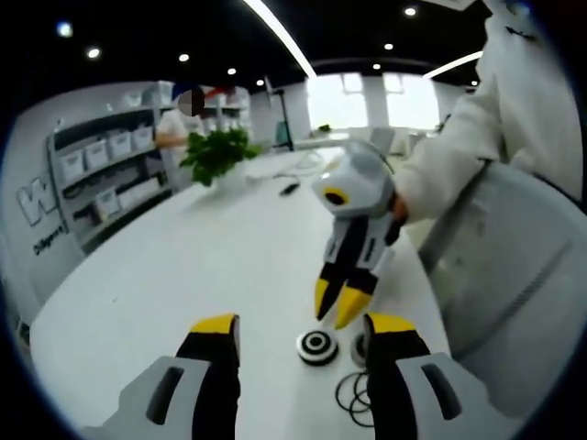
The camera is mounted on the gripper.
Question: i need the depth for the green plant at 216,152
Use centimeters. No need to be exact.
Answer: 68 centimeters

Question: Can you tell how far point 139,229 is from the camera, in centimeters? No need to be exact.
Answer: 64 centimeters

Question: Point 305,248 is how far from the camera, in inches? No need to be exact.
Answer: 14 inches

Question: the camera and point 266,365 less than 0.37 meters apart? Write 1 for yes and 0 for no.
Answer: 1

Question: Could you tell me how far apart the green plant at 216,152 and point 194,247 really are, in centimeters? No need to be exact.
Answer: 42 centimeters

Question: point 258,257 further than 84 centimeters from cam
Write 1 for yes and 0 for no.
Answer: 0

